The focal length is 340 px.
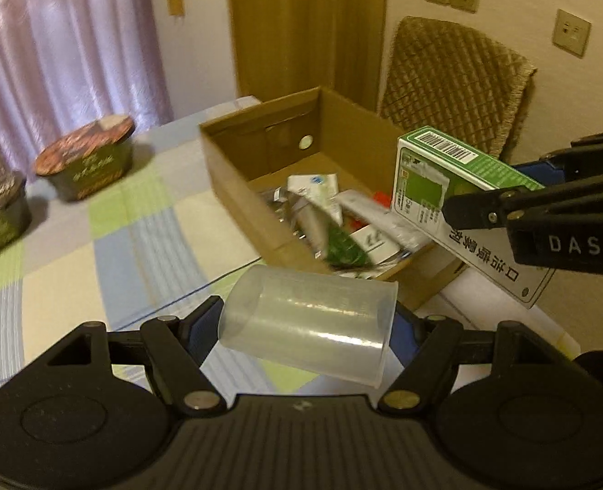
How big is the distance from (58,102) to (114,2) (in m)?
0.49

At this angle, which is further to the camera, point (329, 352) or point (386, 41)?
point (386, 41)

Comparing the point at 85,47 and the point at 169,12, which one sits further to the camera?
the point at 85,47

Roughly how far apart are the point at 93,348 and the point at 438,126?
0.92 metres

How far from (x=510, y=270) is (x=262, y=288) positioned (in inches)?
5.00

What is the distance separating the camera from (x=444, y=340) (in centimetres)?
8.6

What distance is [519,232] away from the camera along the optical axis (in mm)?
106

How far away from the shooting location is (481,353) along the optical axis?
0.282 ft

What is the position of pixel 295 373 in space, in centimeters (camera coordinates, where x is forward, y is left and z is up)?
(33.7, 0.6, -13.3)

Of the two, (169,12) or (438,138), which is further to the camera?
(169,12)

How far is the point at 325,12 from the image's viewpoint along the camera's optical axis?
28.87 inches

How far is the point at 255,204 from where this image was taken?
346 mm

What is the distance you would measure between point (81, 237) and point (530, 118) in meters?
0.98

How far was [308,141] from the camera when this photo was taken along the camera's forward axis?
1.853ft

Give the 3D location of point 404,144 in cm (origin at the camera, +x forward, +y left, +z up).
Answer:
(18.4, -5.9, 5.7)

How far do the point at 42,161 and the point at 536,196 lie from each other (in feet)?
2.20

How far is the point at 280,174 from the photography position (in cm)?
55.7

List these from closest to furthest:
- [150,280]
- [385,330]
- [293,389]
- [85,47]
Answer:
[385,330], [293,389], [150,280], [85,47]

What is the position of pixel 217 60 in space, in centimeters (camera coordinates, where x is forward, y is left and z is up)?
(77.7, 22.1, 47.8)

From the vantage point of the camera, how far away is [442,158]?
167 mm

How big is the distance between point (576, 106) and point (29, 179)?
77.67 inches

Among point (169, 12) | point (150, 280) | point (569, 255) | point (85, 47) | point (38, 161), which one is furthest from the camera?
point (85, 47)

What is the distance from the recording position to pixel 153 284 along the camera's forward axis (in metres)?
0.41
